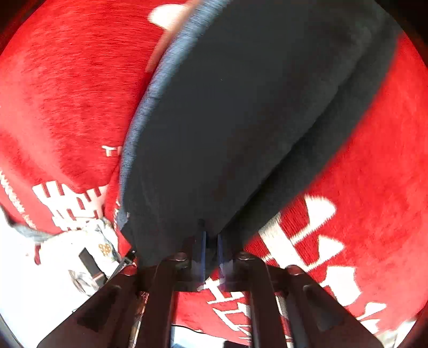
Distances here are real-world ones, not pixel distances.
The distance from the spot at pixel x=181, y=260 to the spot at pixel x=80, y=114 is 25.7 cm.
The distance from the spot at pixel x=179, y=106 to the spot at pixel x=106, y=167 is 29.8 cm.
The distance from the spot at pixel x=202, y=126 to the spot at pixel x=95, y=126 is 21.2 cm.
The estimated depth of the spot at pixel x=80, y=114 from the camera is 17.8 cm.
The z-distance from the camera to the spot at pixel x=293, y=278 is 5.6 cm.
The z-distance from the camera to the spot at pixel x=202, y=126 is 12.0 cm.
